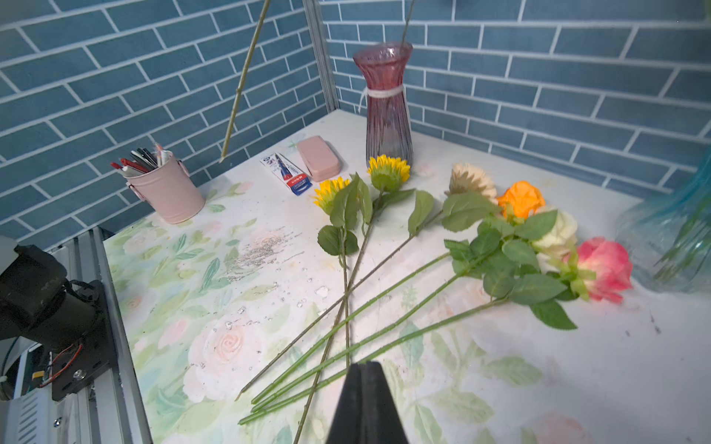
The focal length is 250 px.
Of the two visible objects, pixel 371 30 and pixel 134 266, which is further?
pixel 371 30

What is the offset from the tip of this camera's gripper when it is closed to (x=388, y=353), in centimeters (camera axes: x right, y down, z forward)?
(3.6, 9.3, 21.7)

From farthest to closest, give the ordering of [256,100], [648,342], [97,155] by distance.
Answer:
[256,100] > [97,155] > [648,342]

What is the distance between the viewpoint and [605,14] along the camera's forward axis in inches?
13.83

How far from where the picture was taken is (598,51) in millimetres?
376

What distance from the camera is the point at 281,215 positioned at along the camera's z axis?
1.703ft

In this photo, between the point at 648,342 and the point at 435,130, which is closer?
the point at 648,342

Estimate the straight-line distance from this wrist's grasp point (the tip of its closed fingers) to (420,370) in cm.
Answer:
23.7

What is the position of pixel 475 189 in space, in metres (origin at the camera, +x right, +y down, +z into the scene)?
(0.188, -0.062, 0.405)

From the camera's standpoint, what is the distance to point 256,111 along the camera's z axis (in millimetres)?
717

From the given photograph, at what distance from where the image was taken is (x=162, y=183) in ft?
1.616

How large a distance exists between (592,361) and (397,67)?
1.464 ft

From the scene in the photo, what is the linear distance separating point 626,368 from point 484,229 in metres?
0.212

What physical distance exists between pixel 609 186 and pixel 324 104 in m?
0.771

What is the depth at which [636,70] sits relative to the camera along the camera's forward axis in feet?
1.179

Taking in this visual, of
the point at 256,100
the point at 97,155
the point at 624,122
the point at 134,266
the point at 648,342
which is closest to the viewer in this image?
the point at 648,342

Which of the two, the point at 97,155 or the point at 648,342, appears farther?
the point at 97,155

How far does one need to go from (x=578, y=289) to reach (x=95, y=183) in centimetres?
90.7

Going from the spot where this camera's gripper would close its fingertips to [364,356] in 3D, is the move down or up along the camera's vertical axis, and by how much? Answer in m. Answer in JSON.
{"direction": "down", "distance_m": 0.097}

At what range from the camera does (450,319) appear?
1.067ft

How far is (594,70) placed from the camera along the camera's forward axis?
1.278 feet

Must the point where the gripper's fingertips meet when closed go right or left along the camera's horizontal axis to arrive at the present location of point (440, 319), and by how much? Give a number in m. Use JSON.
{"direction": "right", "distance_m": 0.107}

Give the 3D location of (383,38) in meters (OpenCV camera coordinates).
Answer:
(0.060, -0.437, 0.609)

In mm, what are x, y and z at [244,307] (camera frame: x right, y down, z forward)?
(-177, 111, 386)

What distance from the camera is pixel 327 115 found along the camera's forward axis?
80.6cm

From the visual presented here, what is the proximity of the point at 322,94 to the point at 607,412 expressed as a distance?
91.1 cm

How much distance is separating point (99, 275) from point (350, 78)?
29.63 inches
